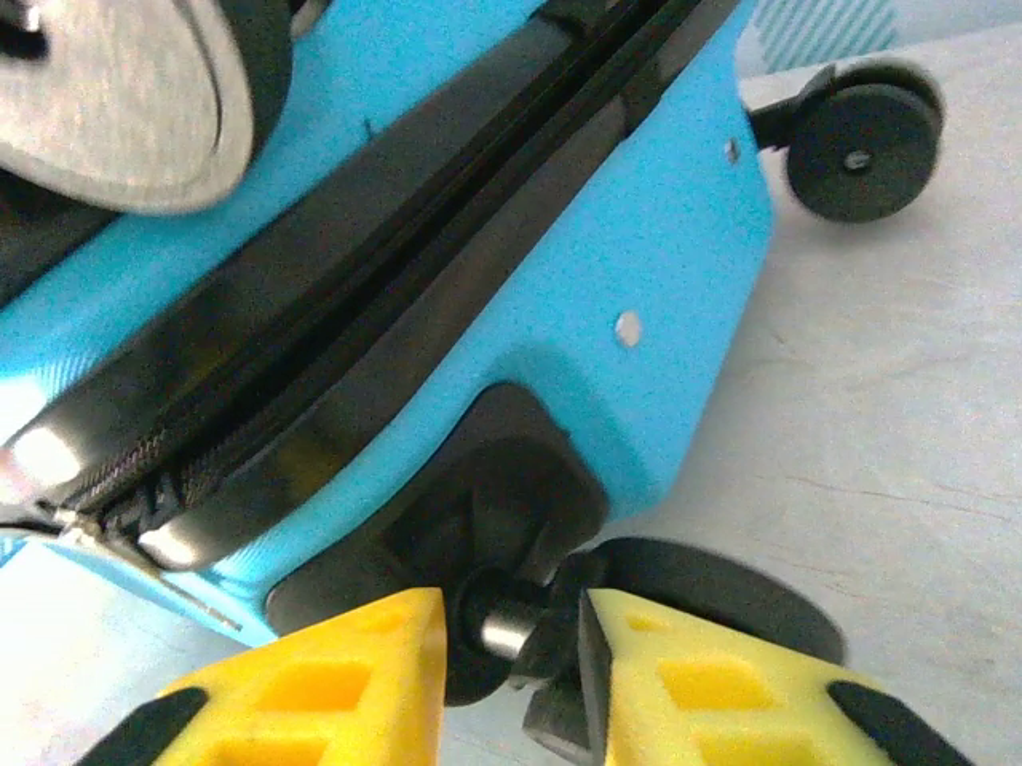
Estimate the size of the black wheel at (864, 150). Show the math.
Physical size ≈ 5.4 cm
Edges: (795, 128), (931, 171)
Apparent size = √((931 - 795)² + (171 - 128)²) = 143 px
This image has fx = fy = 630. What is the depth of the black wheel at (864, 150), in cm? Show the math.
Depth = focal length · physical size / apparent size = 630 · 5.4 / 143 = 23.8 cm
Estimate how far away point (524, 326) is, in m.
0.148
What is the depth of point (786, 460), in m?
0.229
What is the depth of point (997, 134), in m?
0.291
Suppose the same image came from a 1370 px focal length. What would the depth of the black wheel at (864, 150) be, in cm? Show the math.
Depth = focal length · physical size / apparent size = 1370 · 5.4 / 143 = 51.7 cm
